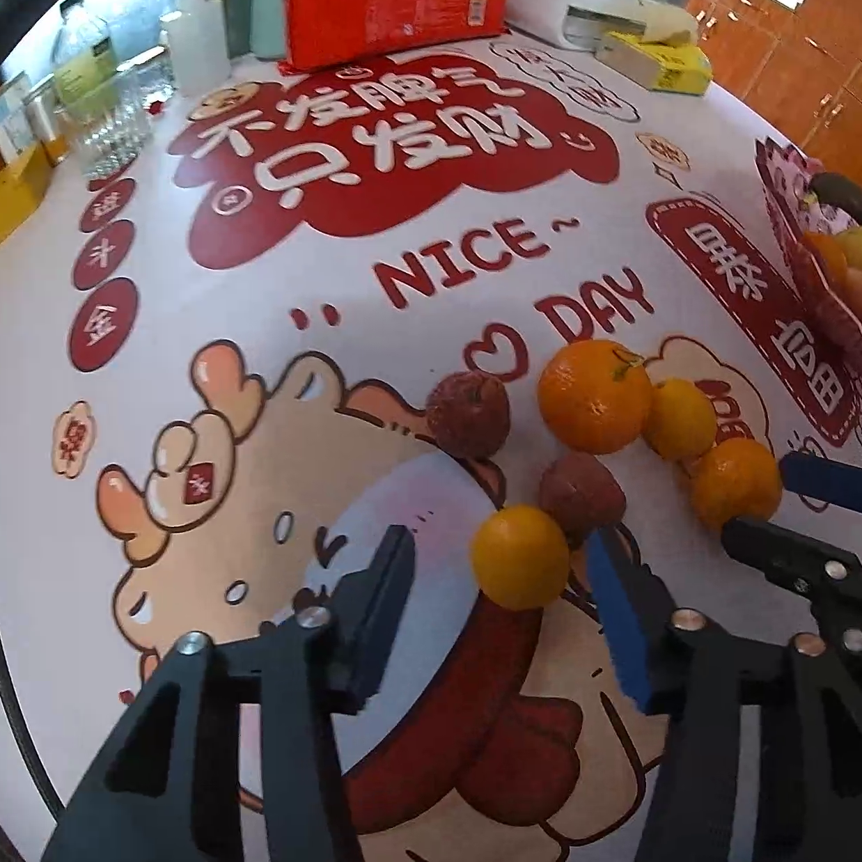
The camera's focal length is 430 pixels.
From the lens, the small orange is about 12.7cm away.
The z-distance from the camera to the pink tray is 26.0cm.
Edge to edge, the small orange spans 3.2cm.
